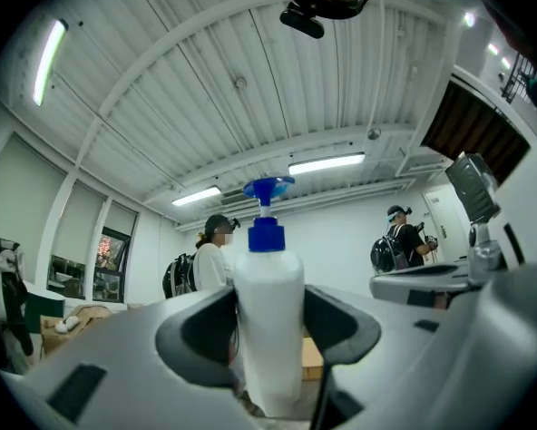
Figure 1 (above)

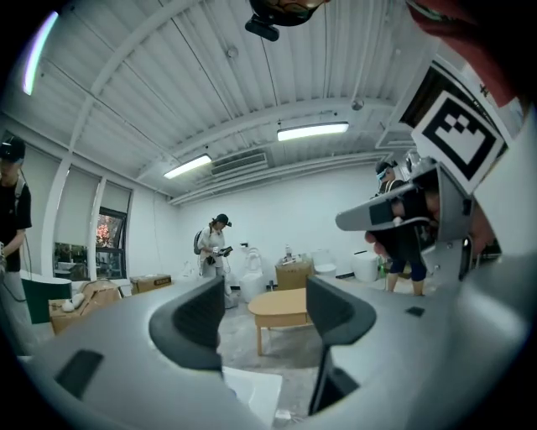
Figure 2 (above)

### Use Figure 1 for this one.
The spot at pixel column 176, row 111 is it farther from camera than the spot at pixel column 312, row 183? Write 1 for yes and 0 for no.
0

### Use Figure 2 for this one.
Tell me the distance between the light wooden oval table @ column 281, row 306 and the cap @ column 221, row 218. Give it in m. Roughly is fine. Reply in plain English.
Straight-line distance, the light wooden oval table @ column 281, row 306 to the cap @ column 221, row 218: 1.4 m.

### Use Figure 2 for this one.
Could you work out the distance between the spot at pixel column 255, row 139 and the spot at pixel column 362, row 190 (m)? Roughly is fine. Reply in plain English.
From the spot at pixel column 255, row 139 to the spot at pixel column 362, row 190 it is 2.6 m.

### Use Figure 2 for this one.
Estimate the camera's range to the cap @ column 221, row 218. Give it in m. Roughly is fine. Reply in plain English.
The cap @ column 221, row 218 appears at a camera distance of 1.8 m.

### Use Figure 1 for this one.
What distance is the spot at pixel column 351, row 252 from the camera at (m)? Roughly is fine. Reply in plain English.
Relative to the camera, the spot at pixel column 351, row 252 sits at a depth of 2.4 m.

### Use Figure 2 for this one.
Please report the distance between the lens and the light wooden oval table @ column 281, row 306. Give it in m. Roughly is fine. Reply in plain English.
The camera sees the light wooden oval table @ column 281, row 306 at a depth of 0.9 m.

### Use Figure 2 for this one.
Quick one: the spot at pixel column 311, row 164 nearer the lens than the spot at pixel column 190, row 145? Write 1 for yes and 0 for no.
0

